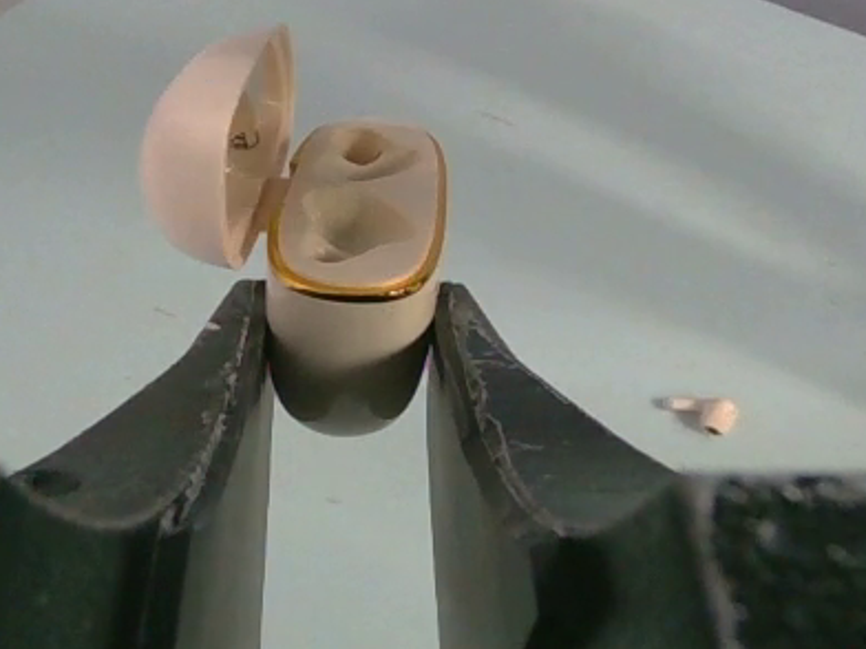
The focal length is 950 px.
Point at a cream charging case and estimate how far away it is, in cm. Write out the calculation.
Pixel: (347, 206)
Edge pixels: (205, 52), (423, 363)
Span in the image = sqrt((423 - 205)**2 + (363 - 52)**2) = 380 px
Actual span ~ 5.0 cm
Depth = focal length * actual span / span in the image = 950 * 5.0 / 380 = 12.5 cm
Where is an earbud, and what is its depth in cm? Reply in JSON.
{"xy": [719, 416], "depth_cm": 44.6}
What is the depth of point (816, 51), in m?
0.67
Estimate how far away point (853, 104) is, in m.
0.63
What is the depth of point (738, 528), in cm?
3.4
